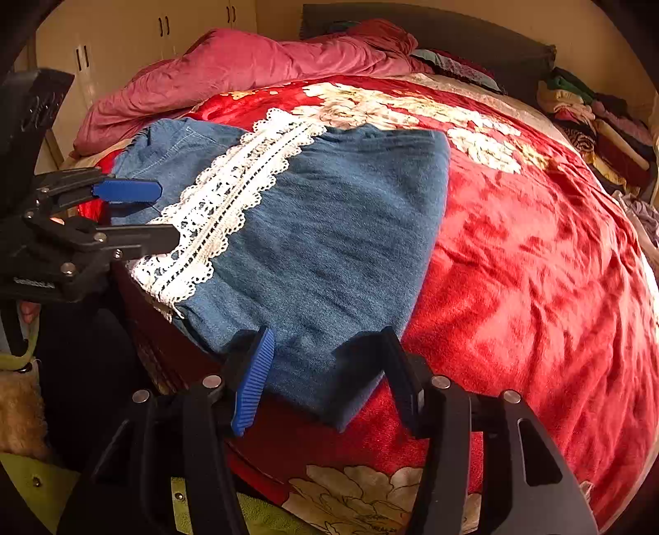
- How much greater is the camera distance to point (340, 133) than to point (500, 407) (centimeters)?
- 14.5 cm
- How much greater is the camera distance to point (169, 212) than to point (291, 275) (centimeters)?
- 2.3 cm
- How much greater is the camera distance to point (476, 183) than to point (349, 268) (centimeters)?
- 6.3 cm
- Where along the depth axis is point (365, 336), counting from the camera (centimeters)?
- 11.5 cm
- Could you work out the distance between point (349, 268) and point (500, 407) (centimeters)?
- 9.7 cm
- Please compute the straight-line distance between point (365, 336) and point (169, 212). Measure in centimeters.
- 15.8 cm
- Roughly how far is point (291, 275) from point (476, 183) in the actual scene (centimeters)?
- 18.9 cm
